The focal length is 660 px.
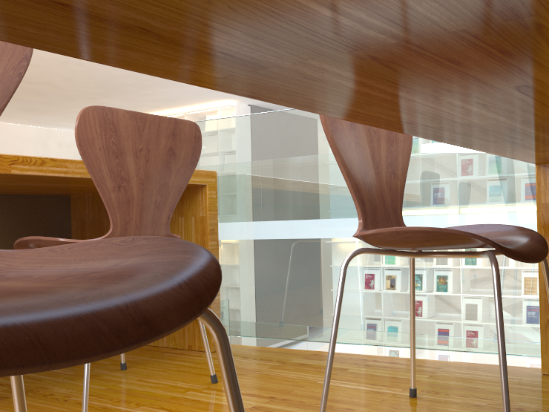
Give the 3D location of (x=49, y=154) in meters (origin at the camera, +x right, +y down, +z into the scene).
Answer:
(-4.08, -0.94, 12.27)

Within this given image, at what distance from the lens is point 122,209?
1.57 meters

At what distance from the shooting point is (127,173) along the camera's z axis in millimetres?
1568

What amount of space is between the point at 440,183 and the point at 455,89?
122cm

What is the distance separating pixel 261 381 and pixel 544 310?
2.54 feet

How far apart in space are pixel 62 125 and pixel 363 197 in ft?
37.6

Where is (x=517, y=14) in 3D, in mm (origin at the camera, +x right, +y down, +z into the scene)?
(175, -138, 469)

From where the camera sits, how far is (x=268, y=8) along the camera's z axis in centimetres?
45

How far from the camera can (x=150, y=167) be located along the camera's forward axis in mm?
1617

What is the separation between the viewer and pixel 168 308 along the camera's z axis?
1.50 feet

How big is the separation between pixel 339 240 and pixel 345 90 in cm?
138

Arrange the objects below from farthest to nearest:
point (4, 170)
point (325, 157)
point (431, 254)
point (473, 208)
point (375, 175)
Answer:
1. point (325, 157)
2. point (473, 208)
3. point (4, 170)
4. point (375, 175)
5. point (431, 254)

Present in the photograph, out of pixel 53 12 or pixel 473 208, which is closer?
pixel 53 12

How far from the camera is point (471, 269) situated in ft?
6.08

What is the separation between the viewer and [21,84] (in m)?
9.12

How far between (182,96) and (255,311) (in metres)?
7.74

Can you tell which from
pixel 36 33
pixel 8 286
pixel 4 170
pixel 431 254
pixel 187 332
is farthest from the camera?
pixel 187 332

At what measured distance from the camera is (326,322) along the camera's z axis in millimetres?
2105

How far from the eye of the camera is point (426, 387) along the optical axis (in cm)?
161

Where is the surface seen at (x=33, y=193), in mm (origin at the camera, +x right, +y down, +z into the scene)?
(-868, -44, 2436)

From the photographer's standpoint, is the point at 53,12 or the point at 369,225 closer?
the point at 53,12

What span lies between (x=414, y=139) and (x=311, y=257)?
1.67 feet

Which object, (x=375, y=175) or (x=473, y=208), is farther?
(x=473, y=208)
